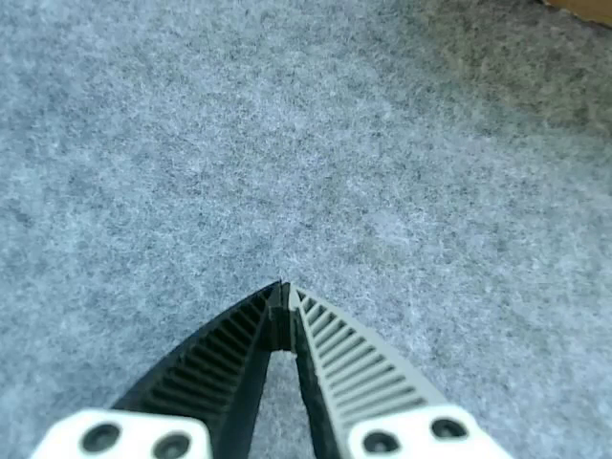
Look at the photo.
how far away is the spot at <476, 365> from the camera in this shot
Reply in plain English. I'd estimate 5 inches.
How distant is the spot at <595, 315> from the spot at <516, 88>? Reply in plain English. Roughly 3 inches.
The spot at <152, 347> and the spot at <476, 365>: distance? Reply in plain English. Straight line: 4 inches.
How far into the scene is the spot at <366, 281>, counting from the camera? Reply in plain English. It's about 5 inches away.
How far is the spot at <595, 315> from where the picture was taken? Reply in plain English. Estimated at 5 inches.
What depth would a depth sensor at the camera report for the spot at <152, 347>? Reply in plain English. The camera is 5 inches from the spot at <152, 347>.
what is distance between the spot at <500, 197> and the spot at <366, 281>
Reply in plain English. Approximately 2 inches.
